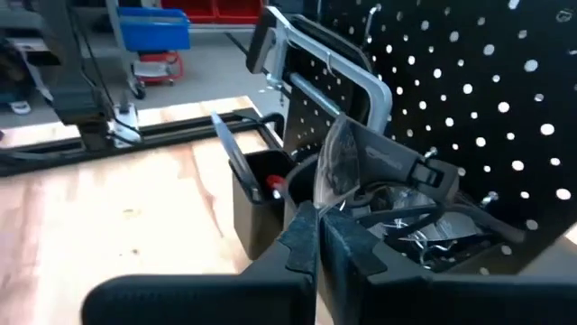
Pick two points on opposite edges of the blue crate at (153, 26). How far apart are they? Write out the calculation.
Real size ≈ 49.3 cm
Opposite edges: (121, 29), (187, 29)
Apparent size = 187 − 121 = 66 px
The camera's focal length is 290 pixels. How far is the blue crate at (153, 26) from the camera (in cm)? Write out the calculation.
Distance = focal length × real size / apparent size = 290 × 49.3 / 66 = 216.6 cm
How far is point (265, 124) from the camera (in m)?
0.773
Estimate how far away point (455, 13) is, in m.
0.188
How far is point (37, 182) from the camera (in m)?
0.567
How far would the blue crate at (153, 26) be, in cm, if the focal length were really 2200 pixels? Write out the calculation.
Distance = focal length × real size / apparent size = 2200 × 49.3 / 66 = 1643.3 cm
